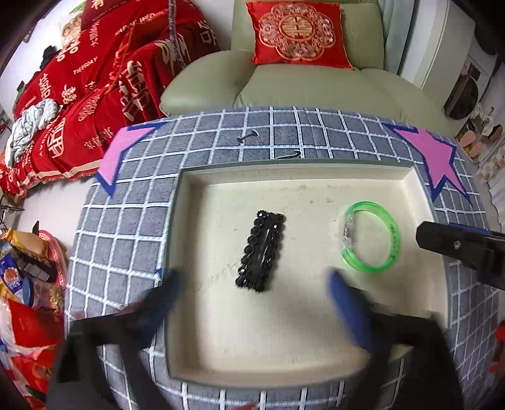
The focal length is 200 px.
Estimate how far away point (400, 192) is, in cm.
21.0
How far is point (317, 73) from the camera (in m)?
0.529
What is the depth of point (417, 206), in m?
0.188
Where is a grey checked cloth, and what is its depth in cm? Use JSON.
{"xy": [132, 227], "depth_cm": 21.1}
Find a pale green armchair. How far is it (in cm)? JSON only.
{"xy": [302, 84], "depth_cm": 49.2}
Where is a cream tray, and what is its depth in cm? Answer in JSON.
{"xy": [315, 170], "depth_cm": 20.7}
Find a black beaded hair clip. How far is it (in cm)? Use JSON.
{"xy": [262, 251], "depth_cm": 18.0}
